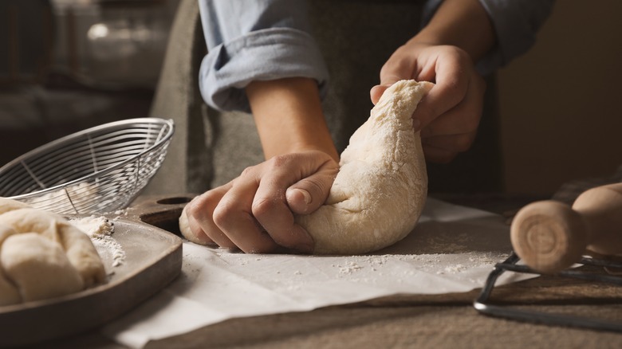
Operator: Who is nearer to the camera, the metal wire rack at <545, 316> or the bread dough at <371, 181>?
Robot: the metal wire rack
